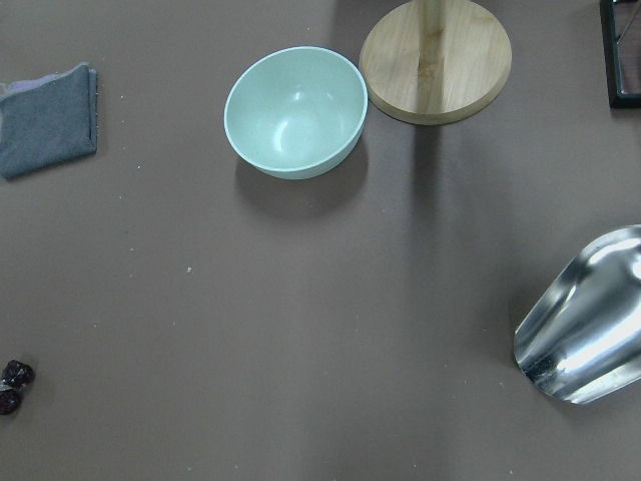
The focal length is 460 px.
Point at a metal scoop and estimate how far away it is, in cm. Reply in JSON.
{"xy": [577, 341], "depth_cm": 34.4}
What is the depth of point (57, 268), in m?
0.480
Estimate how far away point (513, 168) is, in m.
0.419
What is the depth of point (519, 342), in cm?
35.8
